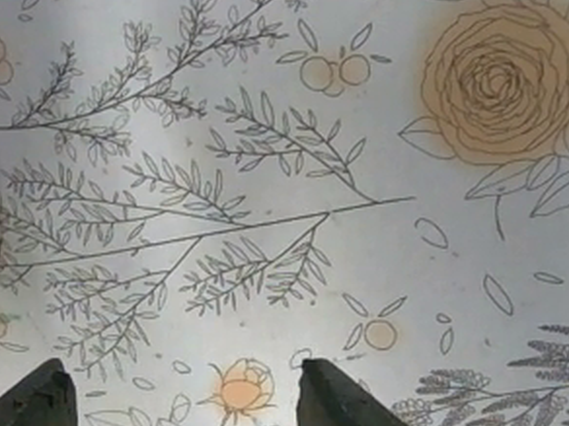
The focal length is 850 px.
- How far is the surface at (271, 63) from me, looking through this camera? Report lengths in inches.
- It's 9.6 inches away.
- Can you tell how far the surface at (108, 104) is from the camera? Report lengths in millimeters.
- 257 millimeters, roughly.
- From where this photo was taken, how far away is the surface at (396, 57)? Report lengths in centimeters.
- The surface at (396, 57) sits about 23.4 centimeters away.
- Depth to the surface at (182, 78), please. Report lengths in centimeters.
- Looks like 25.0 centimeters.
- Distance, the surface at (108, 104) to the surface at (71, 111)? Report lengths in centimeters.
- About 1.3 centimeters, straight-line.
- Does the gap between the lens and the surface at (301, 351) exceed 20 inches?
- no
